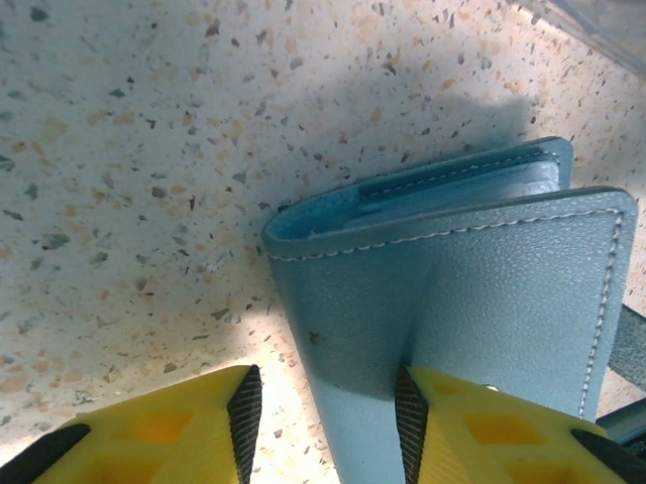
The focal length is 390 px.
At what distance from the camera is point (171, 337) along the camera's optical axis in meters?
0.09

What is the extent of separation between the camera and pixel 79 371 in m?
0.09

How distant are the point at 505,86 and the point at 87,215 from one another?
10.6cm

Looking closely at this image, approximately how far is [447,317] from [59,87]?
8.5 centimetres

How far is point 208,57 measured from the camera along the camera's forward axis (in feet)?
0.24

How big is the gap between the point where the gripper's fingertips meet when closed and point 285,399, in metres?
0.03

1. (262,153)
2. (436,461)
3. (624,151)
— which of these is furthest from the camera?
(624,151)

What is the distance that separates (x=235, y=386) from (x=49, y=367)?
41 mm

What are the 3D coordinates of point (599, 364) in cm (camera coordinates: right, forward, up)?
(6.9, 9.7, -3.1)

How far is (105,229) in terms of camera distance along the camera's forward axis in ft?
0.25

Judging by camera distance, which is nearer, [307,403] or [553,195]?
[553,195]

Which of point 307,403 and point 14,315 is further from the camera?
point 307,403

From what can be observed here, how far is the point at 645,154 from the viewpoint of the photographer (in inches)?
5.90

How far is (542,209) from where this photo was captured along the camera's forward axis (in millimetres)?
76

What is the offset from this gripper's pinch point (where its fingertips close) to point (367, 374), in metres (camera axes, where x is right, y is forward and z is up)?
(0.009, -0.002, 0.003)

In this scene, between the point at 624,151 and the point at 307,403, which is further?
the point at 624,151

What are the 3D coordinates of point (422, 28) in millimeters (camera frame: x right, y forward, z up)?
(23, 88, 48)

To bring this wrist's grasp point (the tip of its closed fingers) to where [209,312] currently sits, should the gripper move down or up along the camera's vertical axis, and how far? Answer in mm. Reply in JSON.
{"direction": "up", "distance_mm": 17}

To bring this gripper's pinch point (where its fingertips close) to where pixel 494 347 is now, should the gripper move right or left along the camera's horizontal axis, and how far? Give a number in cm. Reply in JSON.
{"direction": "right", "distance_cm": 3.8}

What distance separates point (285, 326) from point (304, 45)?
2.66 inches

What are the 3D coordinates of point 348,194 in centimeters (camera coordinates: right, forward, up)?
(0.6, 9.3, 1.1)

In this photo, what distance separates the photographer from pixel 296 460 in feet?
0.43

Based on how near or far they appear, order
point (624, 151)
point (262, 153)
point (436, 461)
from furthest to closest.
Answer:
point (624, 151), point (262, 153), point (436, 461)

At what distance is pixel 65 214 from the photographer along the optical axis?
7.2 centimetres

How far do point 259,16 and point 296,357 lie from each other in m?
0.08

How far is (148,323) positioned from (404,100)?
0.257ft

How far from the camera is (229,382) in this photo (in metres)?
0.08
